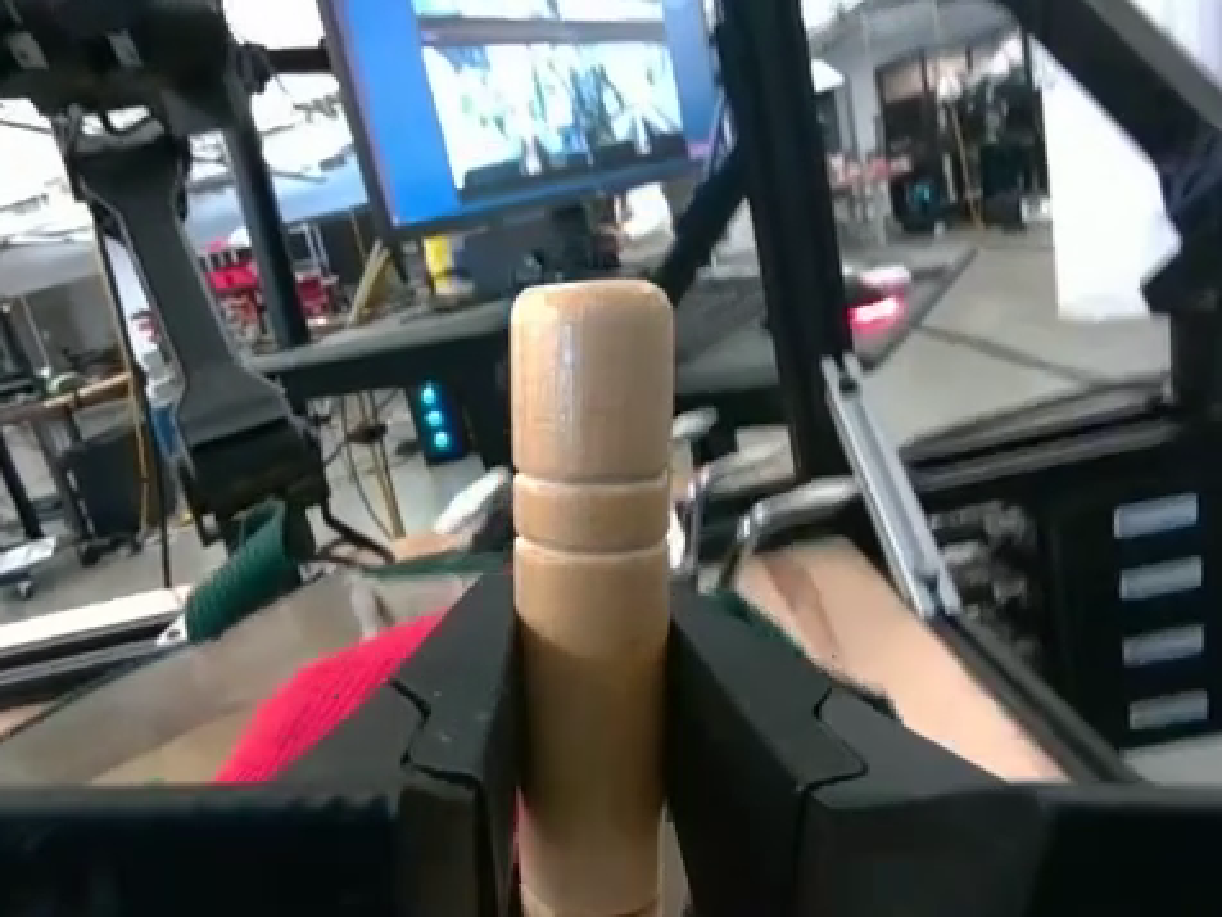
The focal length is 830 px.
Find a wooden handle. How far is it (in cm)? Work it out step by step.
Position in the image: (591, 330)
Opposite edges: (517, 602), (666, 602)
Size in the image = 666 - 517 = 149 px
True size ≈ 1.6 cm
Distance = focal length · true size / size in the image = 830 · 1.6 / 149 = 8.9 cm
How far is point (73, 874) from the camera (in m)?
0.04
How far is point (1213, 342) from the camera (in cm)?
47.0
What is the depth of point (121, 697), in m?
0.19
